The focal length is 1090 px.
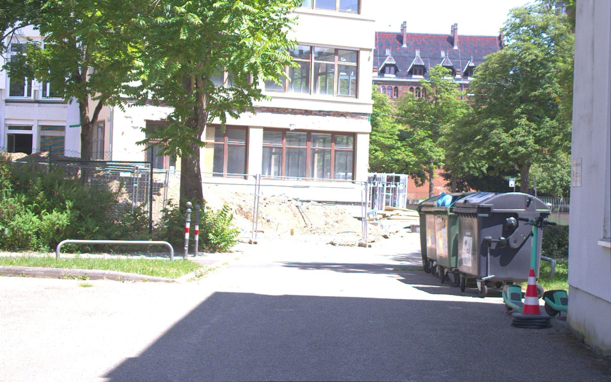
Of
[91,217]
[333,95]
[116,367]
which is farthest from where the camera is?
[333,95]

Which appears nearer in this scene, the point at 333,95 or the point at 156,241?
the point at 156,241

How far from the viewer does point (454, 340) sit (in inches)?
418

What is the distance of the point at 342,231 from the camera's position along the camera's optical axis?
39625 mm

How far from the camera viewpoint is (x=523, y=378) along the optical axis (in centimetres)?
860

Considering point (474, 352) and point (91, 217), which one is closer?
point (474, 352)

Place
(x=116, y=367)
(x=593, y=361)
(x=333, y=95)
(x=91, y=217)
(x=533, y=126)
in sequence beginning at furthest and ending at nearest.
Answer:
(x=533, y=126), (x=333, y=95), (x=91, y=217), (x=593, y=361), (x=116, y=367)

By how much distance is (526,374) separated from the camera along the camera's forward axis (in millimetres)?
8742

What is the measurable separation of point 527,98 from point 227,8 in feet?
165

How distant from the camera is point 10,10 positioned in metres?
23.4

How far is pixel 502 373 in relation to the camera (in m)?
8.77

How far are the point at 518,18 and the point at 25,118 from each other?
93.3ft

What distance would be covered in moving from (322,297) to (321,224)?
87.9 feet

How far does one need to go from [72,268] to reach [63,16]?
966cm

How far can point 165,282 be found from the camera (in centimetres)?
1538

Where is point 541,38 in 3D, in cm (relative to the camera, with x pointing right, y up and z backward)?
(1395, 863, -6394)

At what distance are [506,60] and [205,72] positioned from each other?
41.2m

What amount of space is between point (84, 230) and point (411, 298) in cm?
949

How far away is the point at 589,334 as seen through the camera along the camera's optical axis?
1063cm

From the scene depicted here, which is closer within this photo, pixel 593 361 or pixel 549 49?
pixel 593 361

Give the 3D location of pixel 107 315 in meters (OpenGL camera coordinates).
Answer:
(-2.11, -1.37, -11.71)

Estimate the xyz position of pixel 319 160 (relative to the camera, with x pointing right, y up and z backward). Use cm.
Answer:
(81, 129, -5386)

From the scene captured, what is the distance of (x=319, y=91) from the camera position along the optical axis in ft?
176
